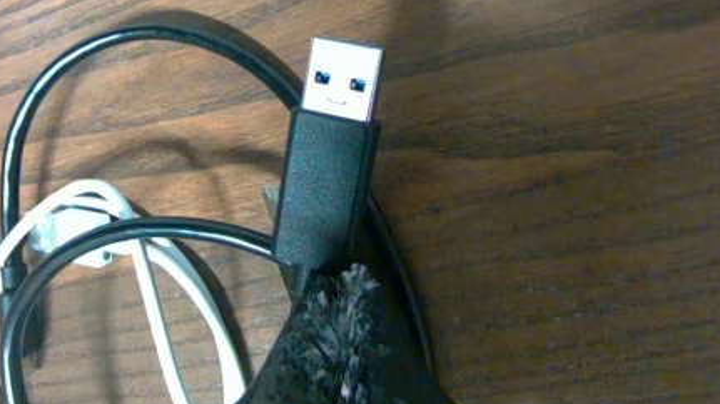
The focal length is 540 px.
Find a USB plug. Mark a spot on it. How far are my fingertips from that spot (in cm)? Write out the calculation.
Where the fingertips would meet: at (326, 333), depth: about 9.5 cm
USB plug: at (334, 131), depth: about 8.7 cm
Forward = object depth - fingertip depth = 8.7 - 9.5 = -0.8 cm
Right of the fingertips: about 0.1 cm
Down from the fingertips: about -3.5 cm
Straight-line distance = sqrt(forward^2 + right^2 + down^2) = sqrt((-0.8)^2 + 0.1^2 + (-3.5)^2) = 3.6 cm
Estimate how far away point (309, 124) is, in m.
0.088
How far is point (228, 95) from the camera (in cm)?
13.4
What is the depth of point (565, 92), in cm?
10.3
